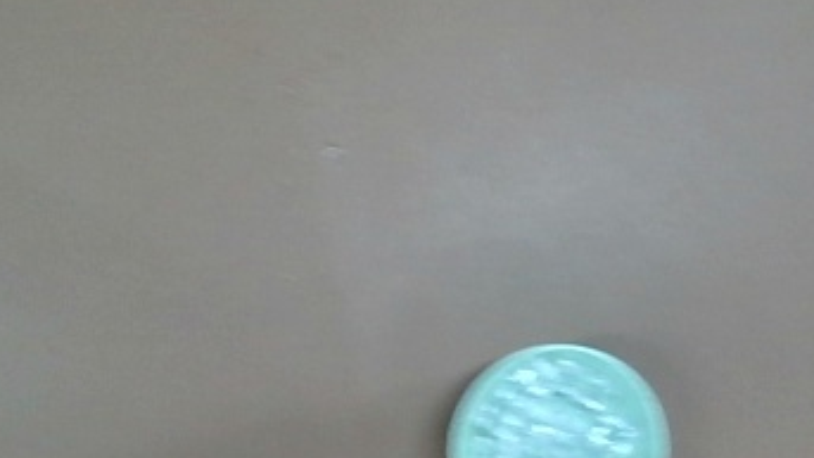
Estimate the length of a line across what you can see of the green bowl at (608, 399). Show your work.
Real span ~ 14.1 cm
Edge pixels: (447, 449), (668, 449)
Span in pixels = 668 - 447 = 221 px
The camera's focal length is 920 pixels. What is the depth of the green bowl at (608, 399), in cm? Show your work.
Depth = focal length * real span / span in pixels = 920 * 14.1 / 221 = 58.7 cm
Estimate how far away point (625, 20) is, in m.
0.62
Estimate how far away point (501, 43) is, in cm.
61.5
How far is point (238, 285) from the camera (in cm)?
59.9
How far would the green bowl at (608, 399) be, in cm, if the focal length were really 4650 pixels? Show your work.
Depth = focal length * real span / span in pixels = 4650 * 14.1 / 221 = 296.7 cm
